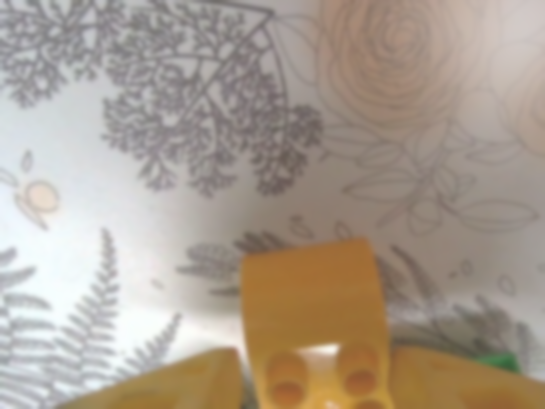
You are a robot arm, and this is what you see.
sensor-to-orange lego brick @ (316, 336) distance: 9.0 centimetres
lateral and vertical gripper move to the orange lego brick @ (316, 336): Left: 0.0 centimetres, up: 0.9 centimetres
